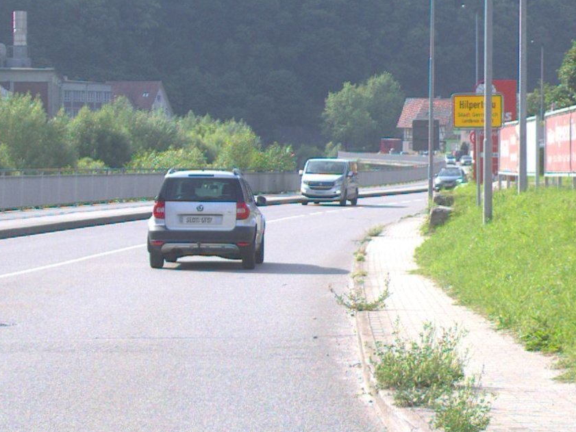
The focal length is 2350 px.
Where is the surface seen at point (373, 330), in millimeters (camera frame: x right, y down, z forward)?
(849, 1130, 23341)

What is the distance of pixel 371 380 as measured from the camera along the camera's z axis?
1803 centimetres

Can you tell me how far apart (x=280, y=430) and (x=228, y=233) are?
23.6 meters

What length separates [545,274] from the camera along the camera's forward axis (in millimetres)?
24919

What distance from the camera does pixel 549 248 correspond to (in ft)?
88.0

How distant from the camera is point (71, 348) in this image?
830 inches

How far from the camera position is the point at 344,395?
16758 millimetres

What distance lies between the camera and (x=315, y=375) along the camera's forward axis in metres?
18.3

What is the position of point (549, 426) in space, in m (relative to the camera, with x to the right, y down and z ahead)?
(1.49, 1.19, 13.35)

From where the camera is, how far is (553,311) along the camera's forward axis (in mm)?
21259

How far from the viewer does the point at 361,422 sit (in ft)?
48.3

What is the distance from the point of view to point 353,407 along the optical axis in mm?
15814

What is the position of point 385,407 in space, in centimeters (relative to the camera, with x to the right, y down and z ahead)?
(65, 128, 1576)
